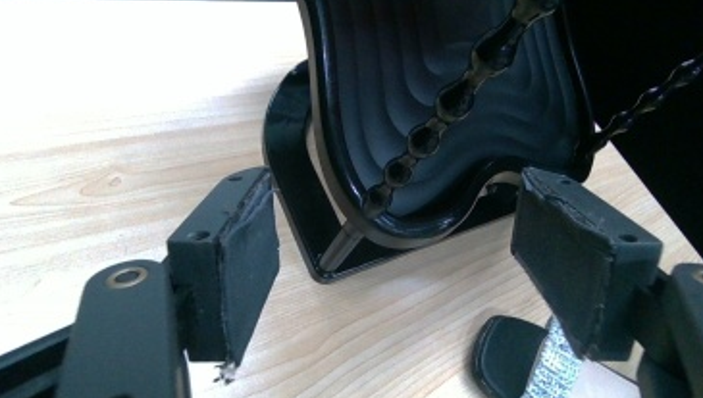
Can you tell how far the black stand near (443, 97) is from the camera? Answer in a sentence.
From the look of it, the black stand near (443, 97) is 181 mm from the camera.
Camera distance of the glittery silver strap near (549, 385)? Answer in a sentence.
Along the camera's viewing axis, the glittery silver strap near (549, 385) is 326 mm out.
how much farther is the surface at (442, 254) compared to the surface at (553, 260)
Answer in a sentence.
Depth-wise, the surface at (442, 254) exceeds the surface at (553, 260) by 307 mm.
